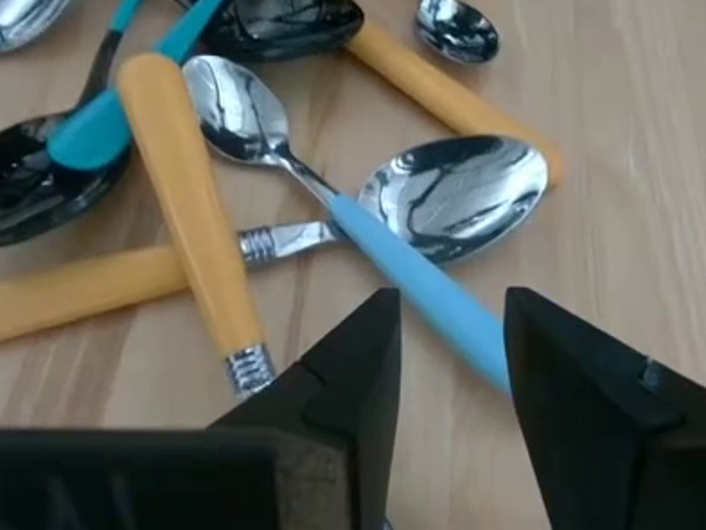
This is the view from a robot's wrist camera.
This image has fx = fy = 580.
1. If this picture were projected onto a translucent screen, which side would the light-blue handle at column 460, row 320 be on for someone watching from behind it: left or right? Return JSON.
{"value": "left"}
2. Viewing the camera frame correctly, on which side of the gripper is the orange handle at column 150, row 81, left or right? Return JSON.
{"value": "left"}
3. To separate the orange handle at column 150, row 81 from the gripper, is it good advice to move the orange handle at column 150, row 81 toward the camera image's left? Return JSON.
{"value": "yes"}
